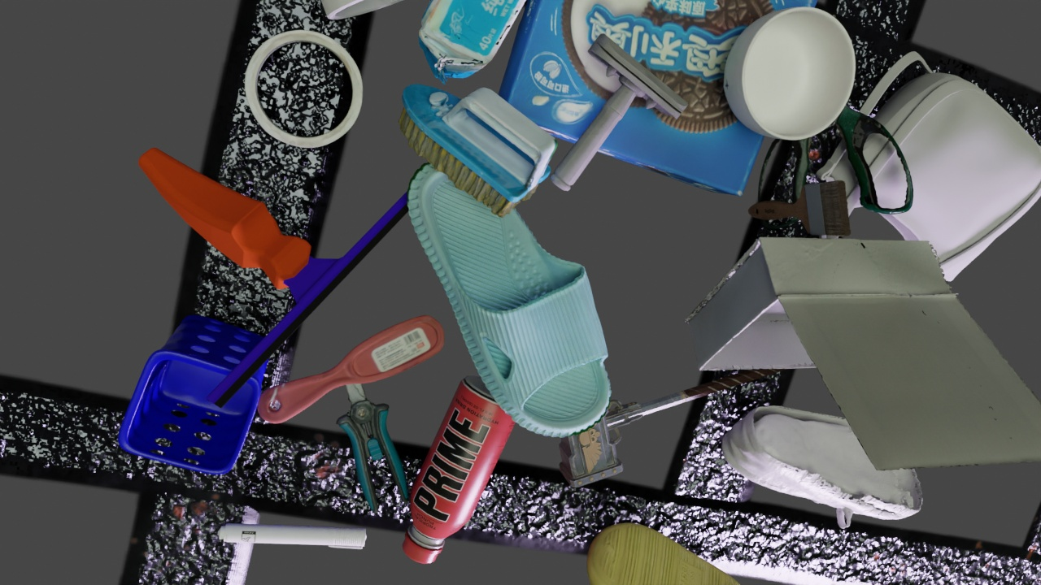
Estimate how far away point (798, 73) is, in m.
0.59
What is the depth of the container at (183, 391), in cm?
60.0
